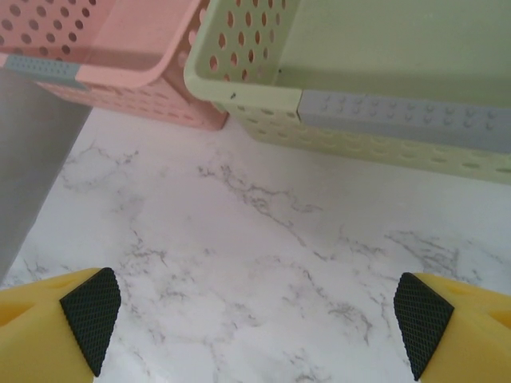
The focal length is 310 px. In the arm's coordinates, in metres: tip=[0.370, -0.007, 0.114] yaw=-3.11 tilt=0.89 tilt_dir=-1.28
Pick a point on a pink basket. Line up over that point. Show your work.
Pink basket: at (120, 48)
Spot straight below the gripper: (308, 295)
Offset right in the image: about -0.178 m
Offset up in the image: about 0.234 m
Image right, in the arm's axes = (cos(yaw), sin(yaw)) = (cos(-3.11), sin(-3.11)) = (-1.000, -0.032)
Image up, in the arm's axes = (-sin(yaw), cos(yaw)) = (0.032, -1.000)
Move = offset right * image right + offset up * image up = -0.178 * (-1.000, -0.032) + 0.234 * (0.032, -1.000) = (0.185, -0.228) m
New position = tip + move = (0.370, -0.007) + (0.185, -0.228) = (0.555, -0.235) m
Distance to move = sqrt(0.185^2 + (-0.228)^2) = 0.294 m
Lined up before moving (within 0.02 m)? 0.294 >= 0.02, so no
